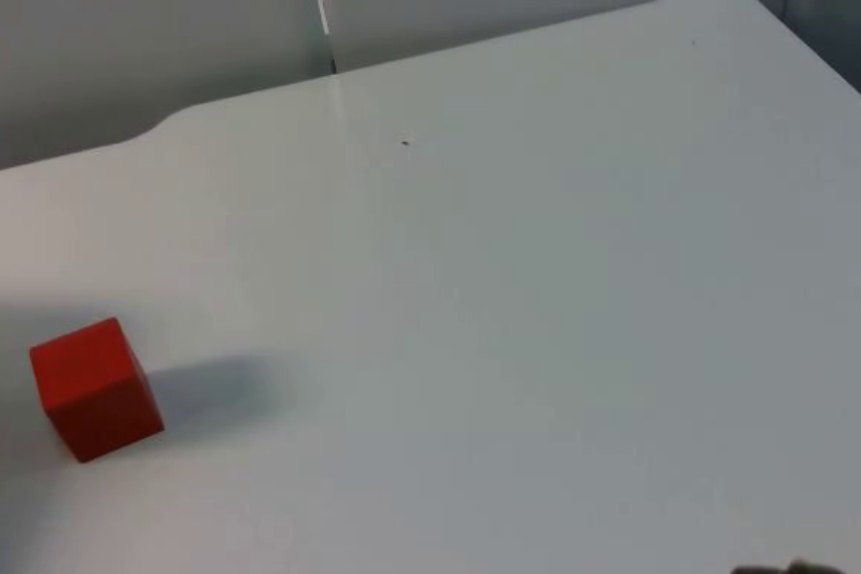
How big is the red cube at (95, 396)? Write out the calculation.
Physical span ≈ 6.7 cm
Opposite edges: (70, 333), (116, 447)
Apparent span = √((116 − 70)² + (447 − 333)²) = 123 px
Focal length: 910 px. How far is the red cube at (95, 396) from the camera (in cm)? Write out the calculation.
Distance from the camera = focal length × physical span / apparent span = 910 × 6.7 / 123 = 49.6 cm
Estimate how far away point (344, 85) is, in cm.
74.4
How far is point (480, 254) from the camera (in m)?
0.596
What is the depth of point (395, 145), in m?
0.685
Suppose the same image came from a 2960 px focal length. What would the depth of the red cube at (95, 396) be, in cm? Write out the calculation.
Distance from the camera = focal length × physical span / apparent span = 2960 × 6.7 / 123 = 161.2 cm
